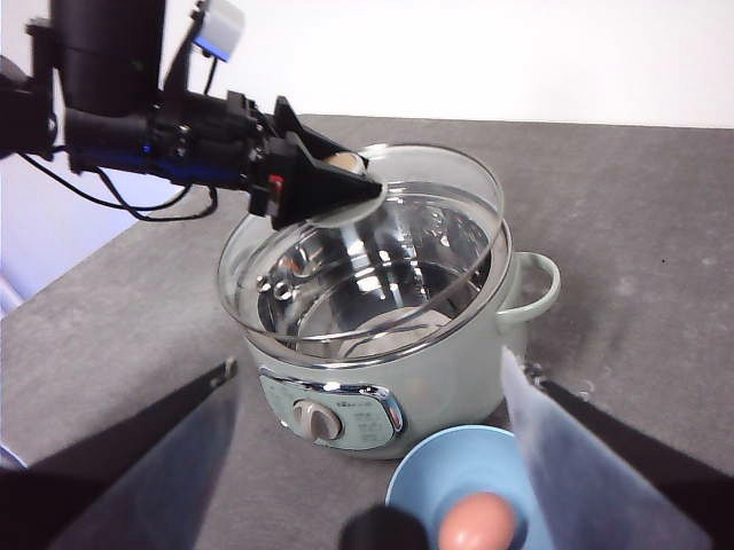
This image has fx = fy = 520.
**Question:** For the fingers to point straight at the egg, how much horizontal and vertical travel is needed? Answer in a sentence.
**Answer:** The sideways and vertical offset from the gripper's axis to the egg is 7.0 centimetres right and 20.9 centimetres down.

**Question:** After a 25 centimetres push forward along its pointing axis, is the end effector still shy of the egg?
**Answer:** No

